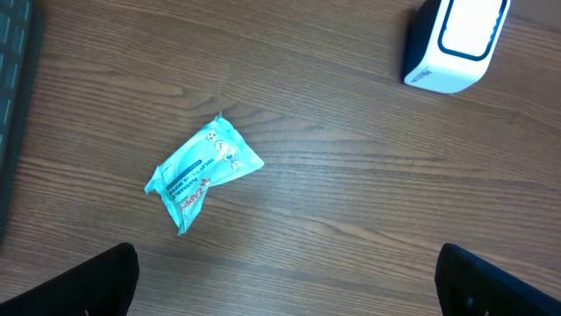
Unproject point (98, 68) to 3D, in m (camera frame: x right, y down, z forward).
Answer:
(-0.221, -0.109, 0.340)

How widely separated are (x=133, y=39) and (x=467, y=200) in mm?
503

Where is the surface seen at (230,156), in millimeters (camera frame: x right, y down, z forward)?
(-59, -2, 332)

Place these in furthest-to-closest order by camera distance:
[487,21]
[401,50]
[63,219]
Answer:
[401,50] → [487,21] → [63,219]

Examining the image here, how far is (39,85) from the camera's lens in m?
0.33

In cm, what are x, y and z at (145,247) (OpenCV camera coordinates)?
(-15.9, 10.5, 33.2)

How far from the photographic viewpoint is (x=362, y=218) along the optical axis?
380 mm

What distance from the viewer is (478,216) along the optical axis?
41.0 cm

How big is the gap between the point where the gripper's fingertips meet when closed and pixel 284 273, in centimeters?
28.3

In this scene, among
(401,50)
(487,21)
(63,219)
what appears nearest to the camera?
(63,219)

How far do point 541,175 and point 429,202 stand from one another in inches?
7.84

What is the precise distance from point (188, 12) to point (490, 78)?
0.45 meters

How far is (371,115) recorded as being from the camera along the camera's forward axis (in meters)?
0.40

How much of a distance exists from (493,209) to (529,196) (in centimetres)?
6.7

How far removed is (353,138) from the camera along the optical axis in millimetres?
388

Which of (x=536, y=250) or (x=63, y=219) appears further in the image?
(x=536, y=250)

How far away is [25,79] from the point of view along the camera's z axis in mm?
315

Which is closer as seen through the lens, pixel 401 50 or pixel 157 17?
pixel 157 17

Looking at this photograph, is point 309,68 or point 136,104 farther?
point 309,68

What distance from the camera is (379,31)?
16.08 inches

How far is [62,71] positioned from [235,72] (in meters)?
0.20

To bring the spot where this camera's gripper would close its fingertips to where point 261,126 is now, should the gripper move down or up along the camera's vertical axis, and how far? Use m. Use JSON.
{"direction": "up", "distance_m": 0.075}

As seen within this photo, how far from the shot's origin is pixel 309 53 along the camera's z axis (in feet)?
1.27

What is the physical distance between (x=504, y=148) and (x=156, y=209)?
1.647 ft

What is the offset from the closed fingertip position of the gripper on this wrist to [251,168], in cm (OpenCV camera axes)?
(-3.6, -2.2, 24.8)

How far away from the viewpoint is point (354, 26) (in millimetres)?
402

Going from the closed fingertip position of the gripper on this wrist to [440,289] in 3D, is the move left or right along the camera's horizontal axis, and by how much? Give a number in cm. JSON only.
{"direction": "right", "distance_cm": 5.2}
